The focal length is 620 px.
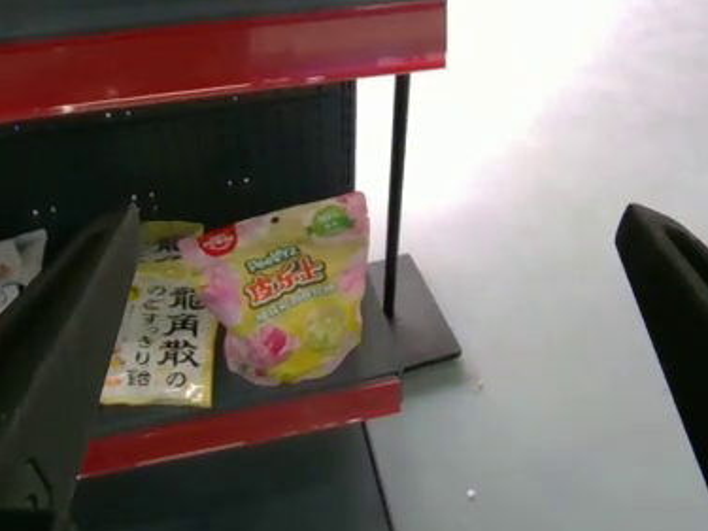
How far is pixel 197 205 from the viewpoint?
83.3cm

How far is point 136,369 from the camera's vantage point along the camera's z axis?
0.65 metres

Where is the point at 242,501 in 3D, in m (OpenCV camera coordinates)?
(-0.176, 0.372, 0.975)

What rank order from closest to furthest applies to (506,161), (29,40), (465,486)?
(29,40) → (465,486) → (506,161)

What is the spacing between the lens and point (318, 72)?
1.185ft

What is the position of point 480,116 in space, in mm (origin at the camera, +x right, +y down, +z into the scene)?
(410, -484, 2020)

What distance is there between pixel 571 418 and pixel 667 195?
0.86 meters

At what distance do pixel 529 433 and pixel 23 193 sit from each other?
3.431 feet

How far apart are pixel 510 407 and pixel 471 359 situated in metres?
0.13

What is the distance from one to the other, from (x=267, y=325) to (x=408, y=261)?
3.034 feet

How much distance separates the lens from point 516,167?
1854 millimetres

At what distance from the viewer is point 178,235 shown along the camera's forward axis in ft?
2.59

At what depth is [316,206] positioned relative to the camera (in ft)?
1.83

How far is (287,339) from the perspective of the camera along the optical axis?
0.63 metres

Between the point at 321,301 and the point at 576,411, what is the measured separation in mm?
928

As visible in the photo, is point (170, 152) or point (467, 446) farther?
point (467, 446)

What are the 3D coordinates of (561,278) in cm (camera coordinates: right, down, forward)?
(51.8, 3.4, 157.2)

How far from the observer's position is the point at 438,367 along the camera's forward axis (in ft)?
4.51

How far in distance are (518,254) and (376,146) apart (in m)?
0.59

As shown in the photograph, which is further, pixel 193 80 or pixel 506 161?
pixel 506 161

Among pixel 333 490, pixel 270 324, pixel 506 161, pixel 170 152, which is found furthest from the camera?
pixel 506 161

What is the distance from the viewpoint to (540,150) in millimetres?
1916

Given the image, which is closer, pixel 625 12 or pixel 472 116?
pixel 472 116
